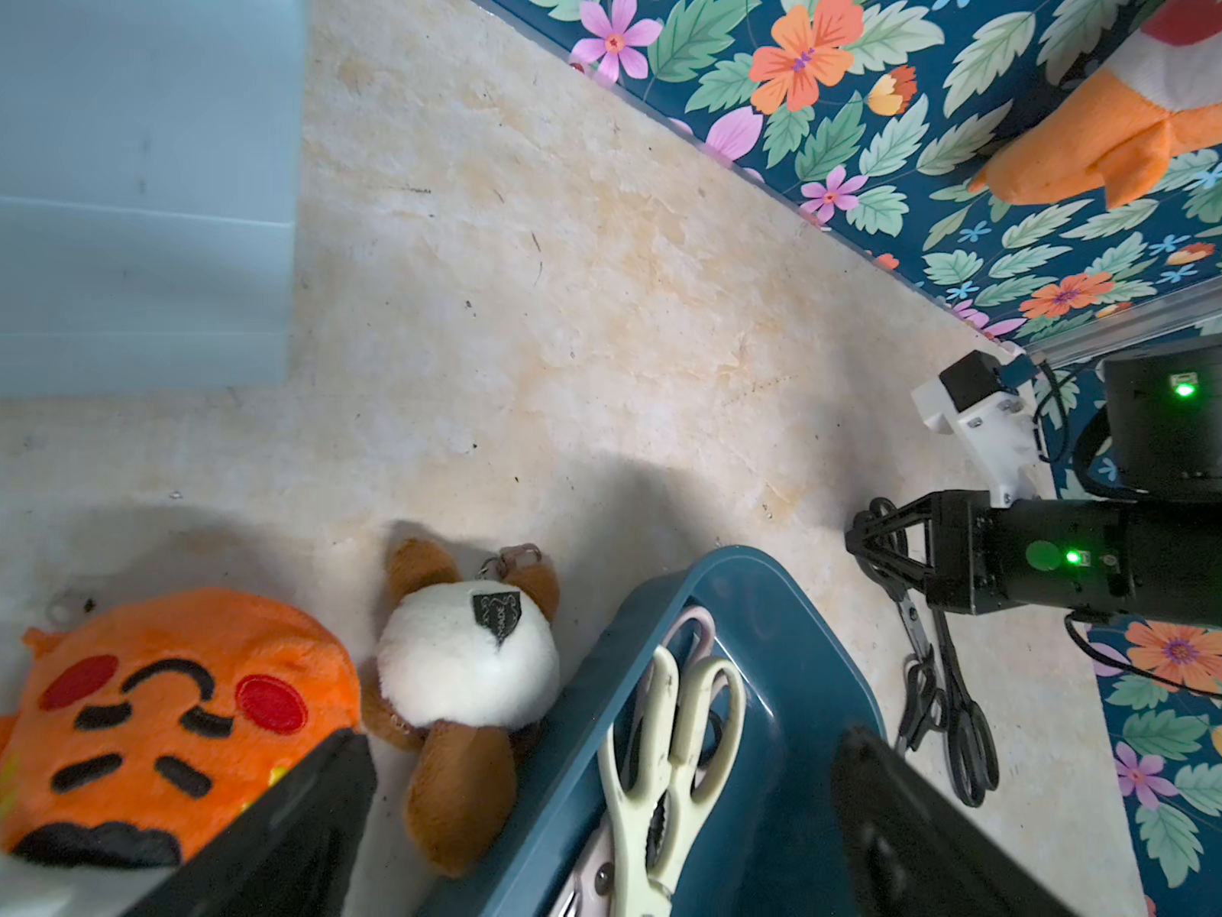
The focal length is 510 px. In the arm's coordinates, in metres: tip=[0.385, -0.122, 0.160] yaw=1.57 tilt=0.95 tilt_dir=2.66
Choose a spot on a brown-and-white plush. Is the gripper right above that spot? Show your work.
Brown-and-white plush: at (459, 698)
Going straight down, the gripper lands at: (445, 706)
Error right in the image ≈ 0.005 m
Error up in the image ≈ 0.002 m
Image right, in the arm's axes = (cos(yaw), sin(yaw)) = (cos(1.57), sin(1.57)) = (0.001, 1.000)
Image up, in the arm's axes = (-sin(yaw), cos(yaw)) = (-1.000, 0.001)
Move = error right × image right + error up × image up = 0.005 × (0.001, 1.000) + 0.002 × (-1.000, 0.001) = (-0.002, 0.005) m
Goal = tip + move = (0.385, -0.122) + (-0.002, 0.005) = (0.383, -0.117) m
Distance to move = √((-0.002)² + 0.005²) = 0.005 m
Lined up (within 0.02 m)? 0.005 < 0.02, so yes
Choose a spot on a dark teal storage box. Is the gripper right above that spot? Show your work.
Dark teal storage box: at (764, 864)
Going straight down, the gripper lands at: (445, 706)
Error right in the image ≈ 0.176 m
Error up in the image ≈ -0.079 m
Image right, in the arm's axes = (cos(yaw), sin(yaw)) = (cos(1.57), sin(1.57)) = (0.001, 1.000)
Image up, in the arm's axes = (-sin(yaw), cos(yaw)) = (-1.000, 0.001)
Move = error right × image right + error up × image up = 0.176 × (0.001, 1.000) + (-0.079) × (-1.000, 0.001) = (0.079, 0.176) m
Goal = tip + move = (0.385, -0.122) + (0.079, 0.176) = (0.464, 0.054) m
Distance to move = √(0.079² + 0.176²) = 0.193 m
Lined up (within 0.02 m)? 0.193 ≥ 0.02, so no
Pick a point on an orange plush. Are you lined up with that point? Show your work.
Orange plush: at (189, 695)
Going straight down, the gripper lands at: (445, 706)
Error right in the image ≈ -0.072 m
Error up in the image ≈ 0.007 m
Image right, in the arm's axes = (cos(yaw), sin(yaw)) = (cos(1.57), sin(1.57)) = (0.001, 1.000)
Image up, in the arm's axes = (-sin(yaw), cos(yaw)) = (-1.000, 0.001)
Move = error right × image right + error up × image up = -0.072 × (0.001, 1.000) + 0.007 × (-1.000, 0.001) = (-0.007, -0.072) m
Goal = tip + move = (0.385, -0.122) + (-0.007, -0.072) = (0.378, -0.194) m
Distance to move = √((-0.007)² + (-0.072)²) = 0.072 m
Lined up (within 0.02 m)? 0.072 ≥ 0.02, so no
